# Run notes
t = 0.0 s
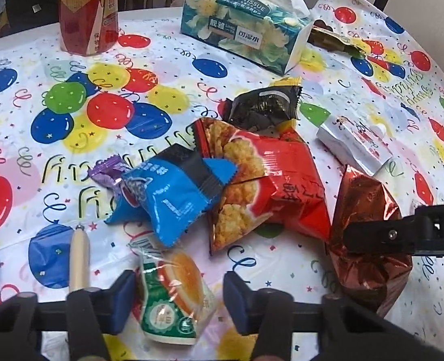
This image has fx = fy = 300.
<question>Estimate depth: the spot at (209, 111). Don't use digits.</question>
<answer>twenty-eight centimetres</answer>
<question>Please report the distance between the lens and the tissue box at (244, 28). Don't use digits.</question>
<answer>thirty-four centimetres</answer>
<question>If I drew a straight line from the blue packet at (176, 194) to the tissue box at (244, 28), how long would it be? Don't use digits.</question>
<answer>twenty-eight centimetres</answer>
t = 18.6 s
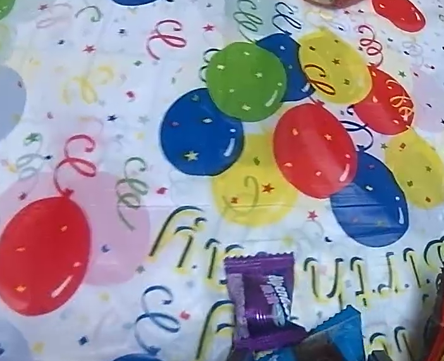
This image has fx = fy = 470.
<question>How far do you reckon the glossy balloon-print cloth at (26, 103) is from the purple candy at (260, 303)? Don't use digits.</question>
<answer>fifteen centimetres</answer>
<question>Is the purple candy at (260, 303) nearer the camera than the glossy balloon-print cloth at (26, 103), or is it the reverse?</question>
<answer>the purple candy</answer>
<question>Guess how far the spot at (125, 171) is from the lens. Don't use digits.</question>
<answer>twenty-one centimetres</answer>
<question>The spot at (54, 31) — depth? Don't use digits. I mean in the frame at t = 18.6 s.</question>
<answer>twenty-four centimetres</answer>
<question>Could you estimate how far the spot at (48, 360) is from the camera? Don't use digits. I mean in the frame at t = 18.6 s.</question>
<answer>sixteen centimetres</answer>
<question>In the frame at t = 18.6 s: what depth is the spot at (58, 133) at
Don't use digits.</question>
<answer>twenty-one centimetres</answer>
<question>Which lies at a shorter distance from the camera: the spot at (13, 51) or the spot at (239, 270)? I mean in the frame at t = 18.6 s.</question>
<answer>the spot at (239, 270)</answer>
